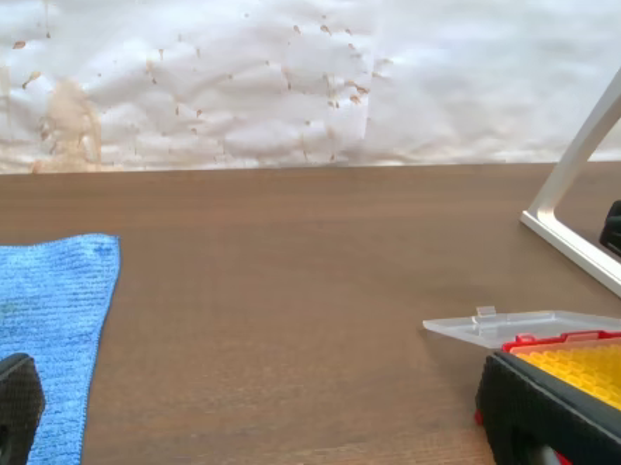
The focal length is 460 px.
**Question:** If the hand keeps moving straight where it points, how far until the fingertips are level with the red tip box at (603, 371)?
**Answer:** 13.2 centimetres

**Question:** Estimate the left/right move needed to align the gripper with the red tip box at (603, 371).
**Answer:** right by 19.4 centimetres

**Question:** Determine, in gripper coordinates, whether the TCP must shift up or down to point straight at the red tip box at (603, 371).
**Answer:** down

